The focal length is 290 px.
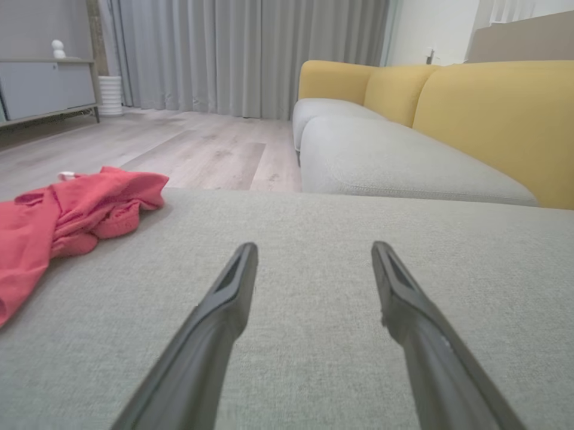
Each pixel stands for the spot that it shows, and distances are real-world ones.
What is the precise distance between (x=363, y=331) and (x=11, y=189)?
5.439 feet

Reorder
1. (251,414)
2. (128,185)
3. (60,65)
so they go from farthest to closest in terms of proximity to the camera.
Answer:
(60,65)
(128,185)
(251,414)

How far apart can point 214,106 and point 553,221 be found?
3.617 meters

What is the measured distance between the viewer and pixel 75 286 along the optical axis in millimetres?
249

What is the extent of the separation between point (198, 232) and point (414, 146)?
0.831 m

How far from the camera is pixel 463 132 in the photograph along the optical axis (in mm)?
1107

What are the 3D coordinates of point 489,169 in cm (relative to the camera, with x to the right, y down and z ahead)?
(59.4, -13.6, 80.8)

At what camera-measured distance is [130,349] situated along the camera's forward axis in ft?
0.644

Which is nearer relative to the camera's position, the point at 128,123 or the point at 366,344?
the point at 366,344

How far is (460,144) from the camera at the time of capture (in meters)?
1.119

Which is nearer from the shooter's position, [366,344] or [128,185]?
[366,344]

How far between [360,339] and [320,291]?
55mm

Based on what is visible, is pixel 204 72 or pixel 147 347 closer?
pixel 147 347

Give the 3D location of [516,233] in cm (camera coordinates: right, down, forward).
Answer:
(30.9, 2.4, 36.4)

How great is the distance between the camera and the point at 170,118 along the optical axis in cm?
303.5

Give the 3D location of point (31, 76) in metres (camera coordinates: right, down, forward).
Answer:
(-1.563, -0.849, 1.879)

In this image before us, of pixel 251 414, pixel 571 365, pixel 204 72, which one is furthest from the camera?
pixel 204 72

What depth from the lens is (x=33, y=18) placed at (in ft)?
7.250

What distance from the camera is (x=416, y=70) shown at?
1.699 meters

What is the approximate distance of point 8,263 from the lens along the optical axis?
244 mm

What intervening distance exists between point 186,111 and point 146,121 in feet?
2.707

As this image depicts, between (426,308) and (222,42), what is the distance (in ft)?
12.406

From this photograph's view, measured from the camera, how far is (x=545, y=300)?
245 mm
